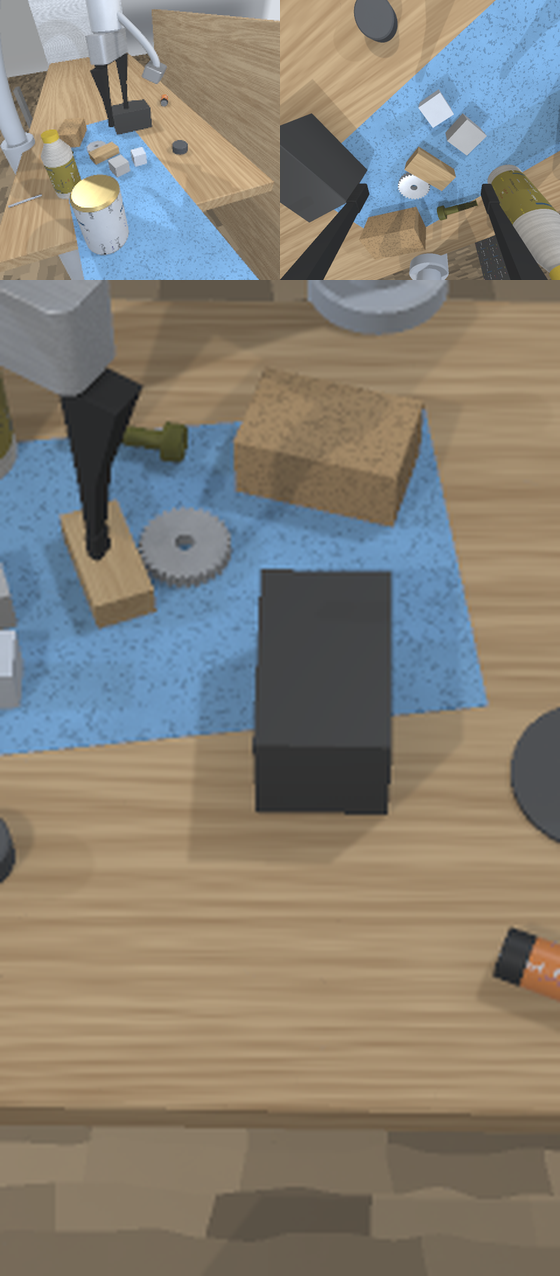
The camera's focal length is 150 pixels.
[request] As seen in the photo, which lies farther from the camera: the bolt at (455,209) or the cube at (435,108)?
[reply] the bolt
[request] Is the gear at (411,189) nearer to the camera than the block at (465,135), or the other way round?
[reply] the block
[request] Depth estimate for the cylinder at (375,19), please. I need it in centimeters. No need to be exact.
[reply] around 15 cm
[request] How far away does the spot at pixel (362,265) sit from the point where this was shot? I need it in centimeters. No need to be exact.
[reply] around 38 cm
